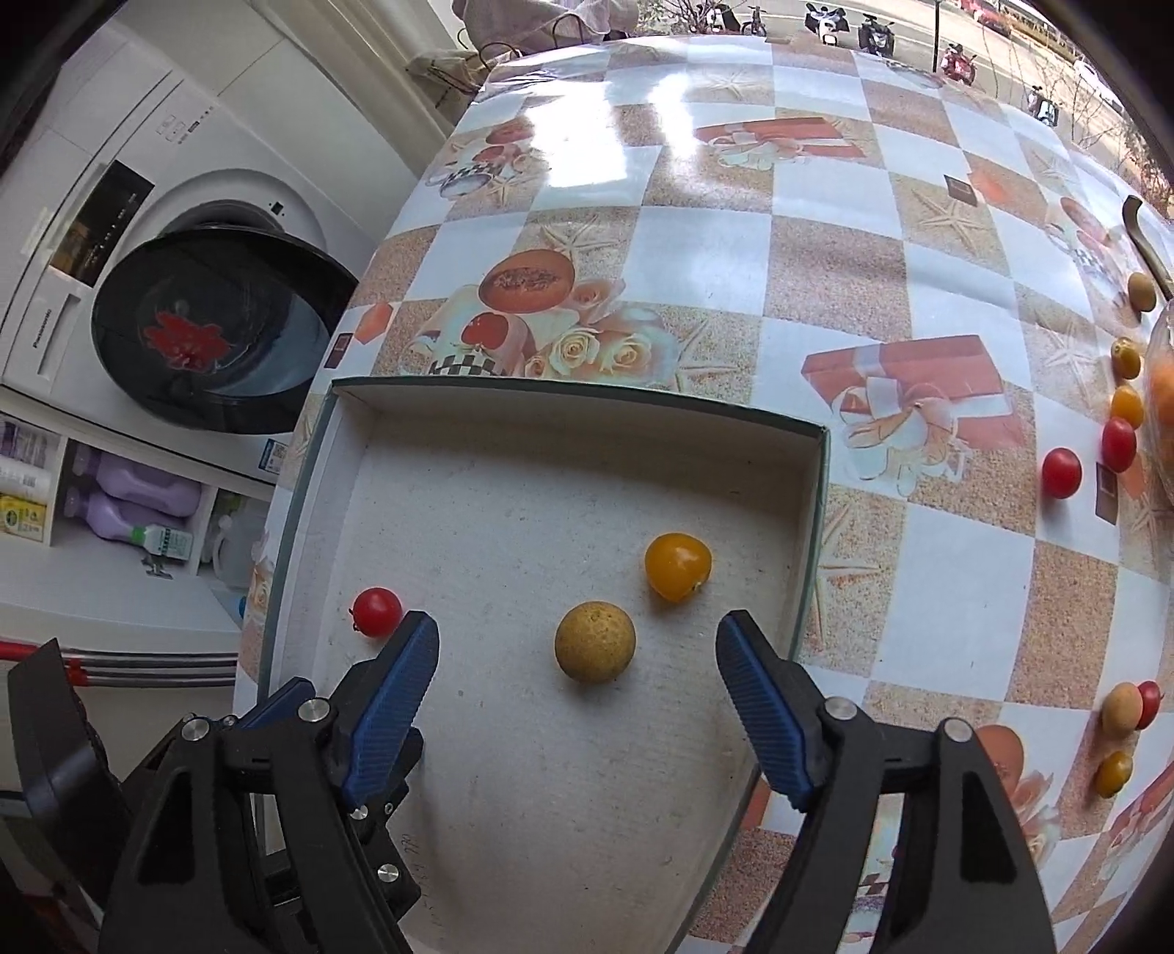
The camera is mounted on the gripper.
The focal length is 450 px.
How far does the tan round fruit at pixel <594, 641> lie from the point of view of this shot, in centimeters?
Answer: 13.2 cm
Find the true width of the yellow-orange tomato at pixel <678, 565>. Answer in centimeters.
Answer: 2.2 cm
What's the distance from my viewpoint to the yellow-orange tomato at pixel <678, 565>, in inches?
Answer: 5.3 in
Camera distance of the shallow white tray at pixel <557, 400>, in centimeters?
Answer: 15.5 cm
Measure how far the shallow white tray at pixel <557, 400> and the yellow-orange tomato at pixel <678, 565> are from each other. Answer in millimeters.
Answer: 69 mm
